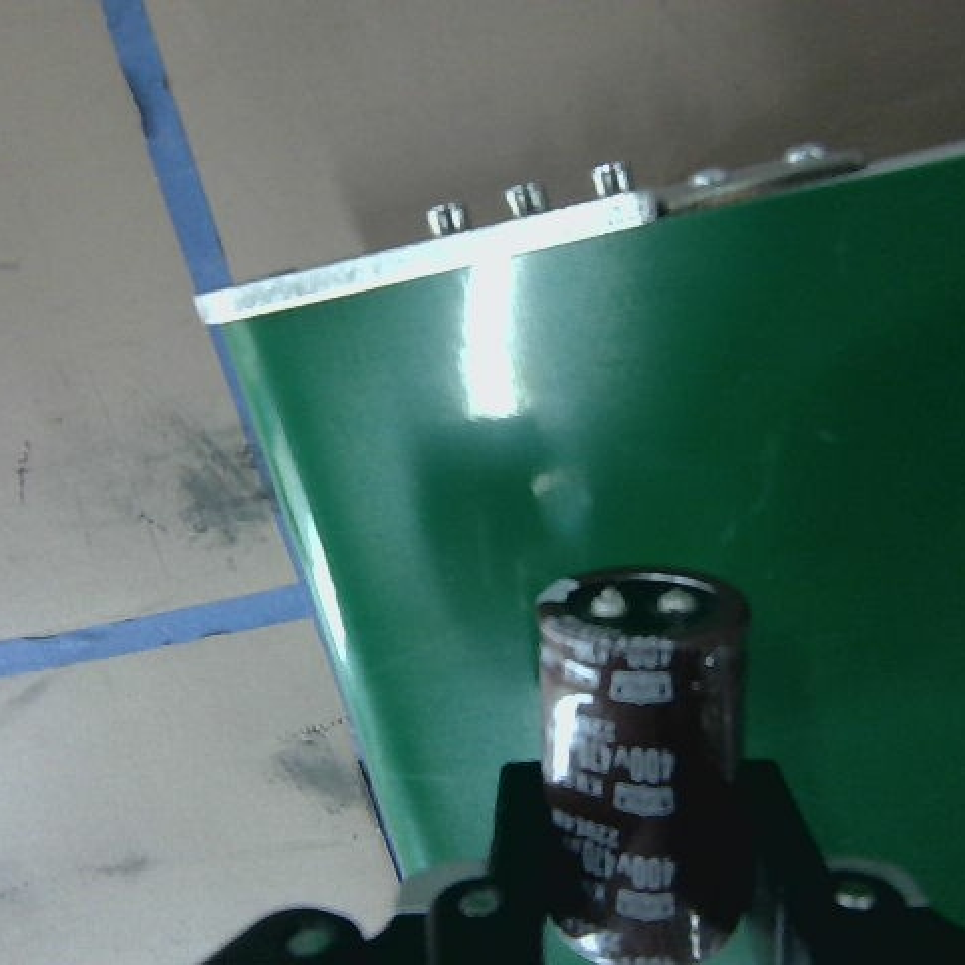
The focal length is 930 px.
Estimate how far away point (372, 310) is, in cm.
16.0
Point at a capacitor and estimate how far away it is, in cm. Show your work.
Pixel: (642, 644)
Endpoints: (543, 766), (736, 765)
Apparent size = sqrt((736 - 543)^2 + (766 - 765)^2) = 193 px
Physical size: about 2.7 cm
Distance = focal length * physical size / apparent size = 930 * 2.7 / 193 = 13.0 cm
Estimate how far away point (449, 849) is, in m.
0.194
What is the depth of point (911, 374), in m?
0.158
